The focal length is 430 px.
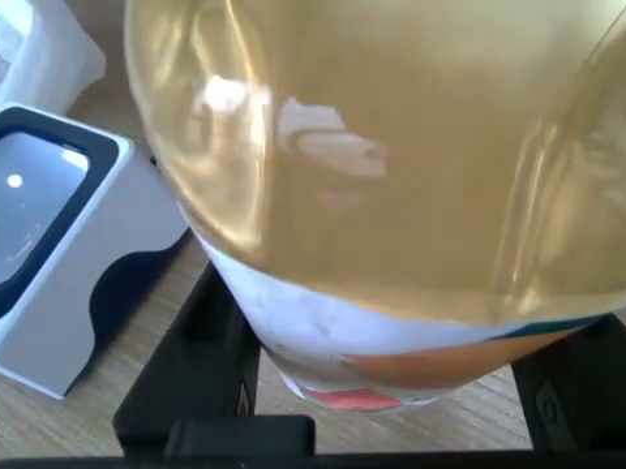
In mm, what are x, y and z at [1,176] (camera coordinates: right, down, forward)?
(-148, -28, 210)

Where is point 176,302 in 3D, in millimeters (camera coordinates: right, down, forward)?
(-72, 36, 231)

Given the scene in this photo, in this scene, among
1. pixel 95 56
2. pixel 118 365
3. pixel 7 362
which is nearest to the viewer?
pixel 7 362

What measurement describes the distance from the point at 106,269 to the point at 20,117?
95 mm

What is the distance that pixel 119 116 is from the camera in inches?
11.54

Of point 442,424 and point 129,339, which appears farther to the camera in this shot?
point 129,339

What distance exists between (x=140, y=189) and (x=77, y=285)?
1.95 inches

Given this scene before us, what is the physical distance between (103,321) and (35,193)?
66 mm

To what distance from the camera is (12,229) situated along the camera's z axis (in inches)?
7.63

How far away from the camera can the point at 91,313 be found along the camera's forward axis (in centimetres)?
19.8

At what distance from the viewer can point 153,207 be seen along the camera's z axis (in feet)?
0.68

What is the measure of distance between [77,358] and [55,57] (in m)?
0.20

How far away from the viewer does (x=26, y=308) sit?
0.564 ft

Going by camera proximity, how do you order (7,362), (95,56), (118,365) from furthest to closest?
(95,56) → (118,365) → (7,362)

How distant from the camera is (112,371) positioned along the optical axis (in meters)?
0.21

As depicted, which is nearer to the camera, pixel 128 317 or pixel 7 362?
pixel 7 362

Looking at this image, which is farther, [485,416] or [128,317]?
[128,317]

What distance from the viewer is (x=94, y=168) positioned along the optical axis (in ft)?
0.64

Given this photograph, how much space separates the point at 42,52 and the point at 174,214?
156mm

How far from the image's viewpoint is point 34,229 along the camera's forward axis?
191 millimetres

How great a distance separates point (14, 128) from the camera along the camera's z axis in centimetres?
22.1

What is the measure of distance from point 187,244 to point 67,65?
159 mm

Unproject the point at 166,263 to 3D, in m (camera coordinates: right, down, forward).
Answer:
(-0.078, 0.016, 0.231)
